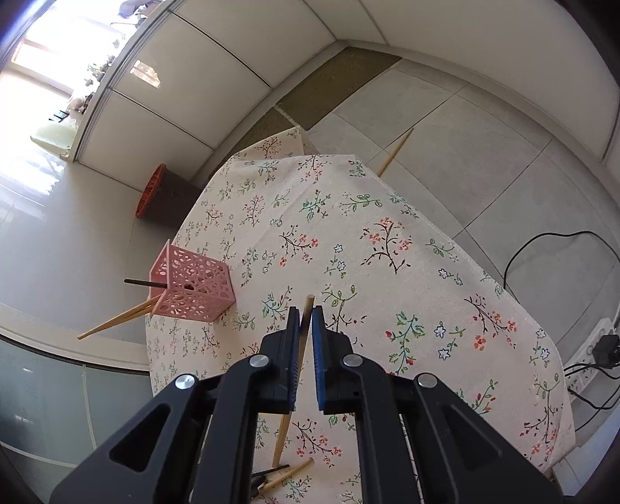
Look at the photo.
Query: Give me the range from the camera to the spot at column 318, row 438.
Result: 18.6 centimeters
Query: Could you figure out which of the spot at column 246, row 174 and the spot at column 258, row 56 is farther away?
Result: the spot at column 258, row 56
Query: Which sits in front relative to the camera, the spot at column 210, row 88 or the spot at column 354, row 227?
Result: the spot at column 354, row 227
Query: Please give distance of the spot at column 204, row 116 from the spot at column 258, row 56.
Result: 36.5 centimeters
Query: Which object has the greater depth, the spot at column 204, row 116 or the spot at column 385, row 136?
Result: the spot at column 204, row 116
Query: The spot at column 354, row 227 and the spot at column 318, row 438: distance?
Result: 21.7 centimeters
